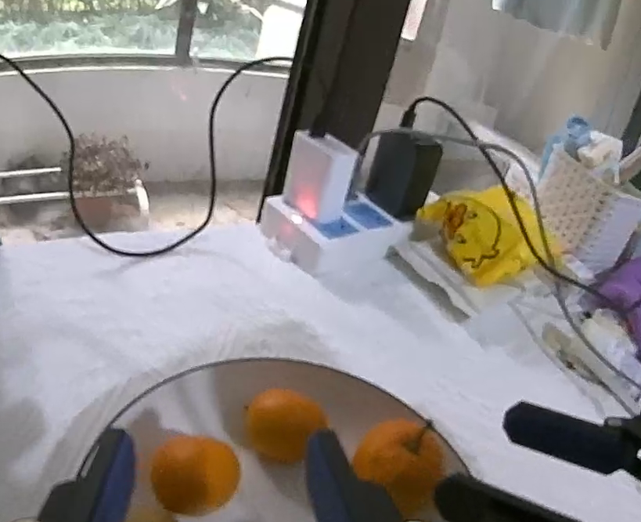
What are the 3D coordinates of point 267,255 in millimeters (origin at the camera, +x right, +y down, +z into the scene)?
(-39, -4, 356)

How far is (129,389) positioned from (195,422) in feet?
0.154

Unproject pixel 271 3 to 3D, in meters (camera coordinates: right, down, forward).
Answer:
(-0.147, -1.081, 1.802)

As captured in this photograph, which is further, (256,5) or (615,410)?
(256,5)

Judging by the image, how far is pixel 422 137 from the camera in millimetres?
387

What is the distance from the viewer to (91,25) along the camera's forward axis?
147.0 centimetres

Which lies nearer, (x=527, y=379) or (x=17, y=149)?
(x=527, y=379)

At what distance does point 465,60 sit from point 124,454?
2.043 m

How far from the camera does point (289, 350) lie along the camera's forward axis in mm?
280

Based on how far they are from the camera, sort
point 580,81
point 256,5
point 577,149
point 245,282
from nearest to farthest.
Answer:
point 245,282 → point 577,149 → point 580,81 → point 256,5

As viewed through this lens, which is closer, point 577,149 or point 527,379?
point 527,379

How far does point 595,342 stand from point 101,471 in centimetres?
37.1

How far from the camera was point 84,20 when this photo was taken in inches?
56.86

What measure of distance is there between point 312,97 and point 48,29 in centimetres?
150.0

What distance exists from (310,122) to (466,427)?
0.303 m

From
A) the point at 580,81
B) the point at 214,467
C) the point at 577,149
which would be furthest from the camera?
the point at 580,81

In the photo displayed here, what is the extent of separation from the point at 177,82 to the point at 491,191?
1.533 metres

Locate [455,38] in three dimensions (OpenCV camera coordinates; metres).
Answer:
(0.587, -0.910, 1.772)

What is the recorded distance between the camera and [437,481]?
19.0 centimetres

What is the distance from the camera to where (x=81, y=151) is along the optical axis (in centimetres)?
142.8

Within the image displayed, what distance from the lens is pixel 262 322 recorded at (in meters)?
0.293

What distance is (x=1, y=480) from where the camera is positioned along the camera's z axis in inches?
6.07

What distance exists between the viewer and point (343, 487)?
92mm
